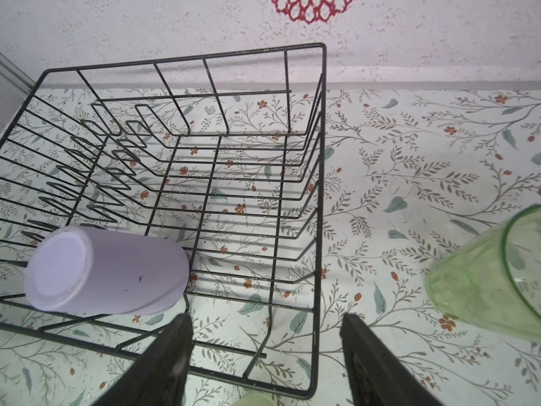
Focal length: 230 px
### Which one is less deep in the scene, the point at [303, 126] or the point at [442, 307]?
the point at [442, 307]

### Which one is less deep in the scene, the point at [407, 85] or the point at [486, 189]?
the point at [486, 189]

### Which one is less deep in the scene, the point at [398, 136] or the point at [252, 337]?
the point at [252, 337]

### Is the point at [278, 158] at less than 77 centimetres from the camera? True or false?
true

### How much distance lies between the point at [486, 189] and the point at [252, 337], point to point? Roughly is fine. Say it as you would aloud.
thirty-five centimetres

